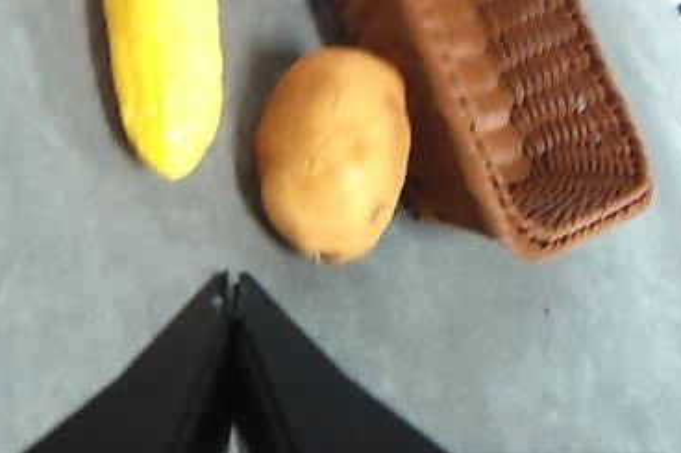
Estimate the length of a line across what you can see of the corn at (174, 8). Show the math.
Physical size ≈ 4.2 cm
Edge pixels: (106, 14), (217, 5)
Size in pixels = √((217 − 106)² + (14 − 5)²) = 111 px
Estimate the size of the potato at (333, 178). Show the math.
Physical size ≈ 8.8 cm
Edge pixels: (333, 47), (333, 259)
Size in pixels = 259 − 47 = 212 px
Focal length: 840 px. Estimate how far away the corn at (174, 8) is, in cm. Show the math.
Distance from the camera = focal length × physical size ÷ size in pixels = 840 × 4.2 ÷ 111 = 31.8 cm
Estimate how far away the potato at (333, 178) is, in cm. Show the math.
Distance from the camera = focal length × physical size ÷ size in pixels = 840 × 8.8 ÷ 212 = 34.9 cm
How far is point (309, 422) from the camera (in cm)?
8.6
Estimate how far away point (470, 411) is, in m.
0.397
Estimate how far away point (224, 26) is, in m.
0.375
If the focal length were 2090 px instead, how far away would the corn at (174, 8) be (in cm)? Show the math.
Distance from the camera = focal length × physical size ÷ size in pixels = 2090 × 4.2 ÷ 111 = 79.1 cm
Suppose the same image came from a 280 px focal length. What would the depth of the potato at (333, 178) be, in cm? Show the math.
Distance from the camera = focal length × physical size ÷ size in pixels = 280 × 8.8 ÷ 212 = 11.6 cm
